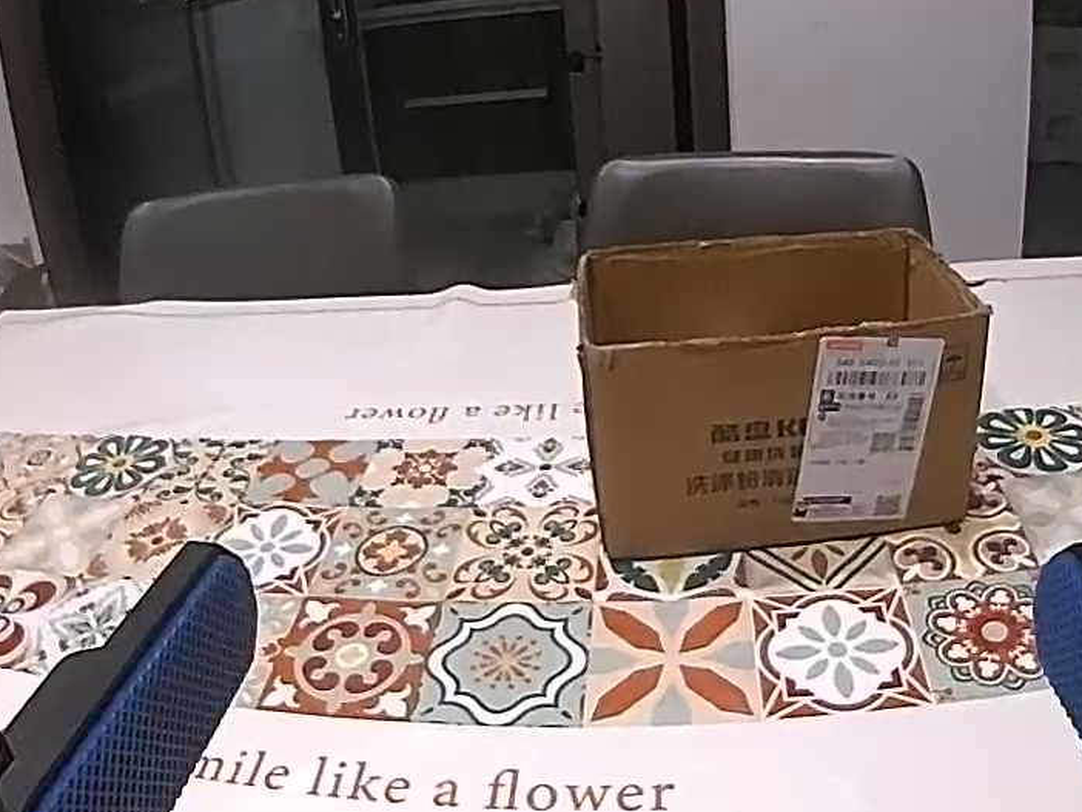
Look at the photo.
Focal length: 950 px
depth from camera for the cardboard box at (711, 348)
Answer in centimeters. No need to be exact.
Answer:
51 cm.
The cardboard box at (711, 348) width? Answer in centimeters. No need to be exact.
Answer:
23 cm.
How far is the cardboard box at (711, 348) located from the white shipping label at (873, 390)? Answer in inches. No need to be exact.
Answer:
4 in.
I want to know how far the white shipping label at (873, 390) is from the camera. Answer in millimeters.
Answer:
527 mm.
